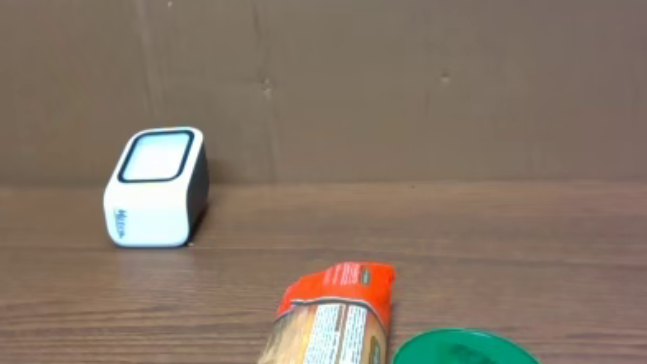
Report the depth value at the surface at (341,219). I need it in mm.
560
Report the depth value at the surface at (590,45). I need it in mm.
552
Report the depth value at the surface at (437,305). I need it in mm.
420
Report the depth value at the surface at (9,170). I need it in mm.
726
Report the depth value at the surface at (264,302). I need it in mm.
434
Report the depth value at the surface at (69,18). I need it in mm.
618
Judge whether the surface at (107,18) lies more than 1000mm away from the camera.
No
how far between the surface at (341,219) and the surface at (264,302)
I need it in mm.
154
